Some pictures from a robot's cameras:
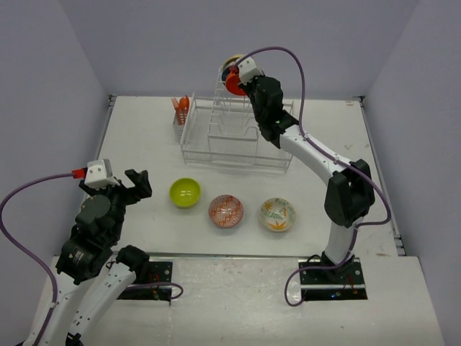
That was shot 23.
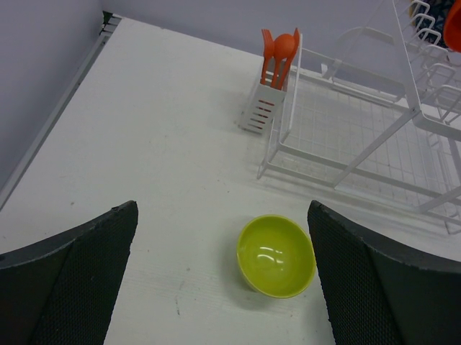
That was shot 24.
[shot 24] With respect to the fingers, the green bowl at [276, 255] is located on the right.
